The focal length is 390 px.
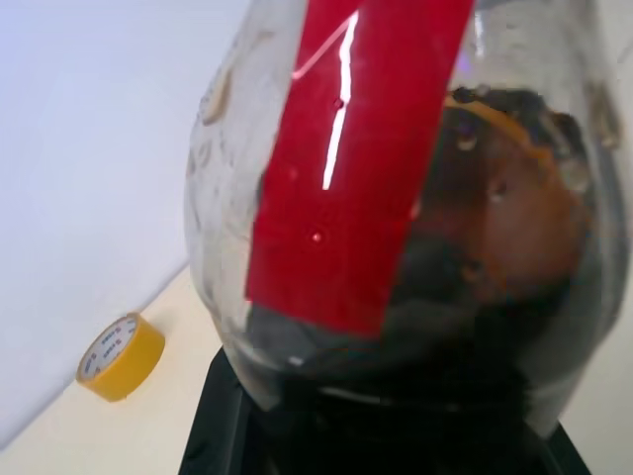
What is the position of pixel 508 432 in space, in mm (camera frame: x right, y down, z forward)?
(30, 31, 63)

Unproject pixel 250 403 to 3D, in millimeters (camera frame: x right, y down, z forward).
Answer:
(-11, 27, 66)

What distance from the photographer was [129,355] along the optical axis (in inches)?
15.43

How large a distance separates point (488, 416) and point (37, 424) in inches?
22.75

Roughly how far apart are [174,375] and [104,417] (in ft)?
0.305

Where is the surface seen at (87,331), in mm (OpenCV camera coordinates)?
(-294, 115, 493)

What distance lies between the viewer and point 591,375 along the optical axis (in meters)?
0.182

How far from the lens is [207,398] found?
0.083 meters

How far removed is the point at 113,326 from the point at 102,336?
16 mm

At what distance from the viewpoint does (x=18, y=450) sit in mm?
445

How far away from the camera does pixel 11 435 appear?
46.1 cm

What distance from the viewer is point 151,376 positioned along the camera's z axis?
15.99 inches

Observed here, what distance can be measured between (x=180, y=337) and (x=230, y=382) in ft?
1.313

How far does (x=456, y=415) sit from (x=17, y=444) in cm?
58.7

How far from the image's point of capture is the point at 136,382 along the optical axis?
15.78 inches

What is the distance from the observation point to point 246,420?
2.60 inches

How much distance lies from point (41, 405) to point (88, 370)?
0.432 ft

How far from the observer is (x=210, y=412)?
0.244 feet
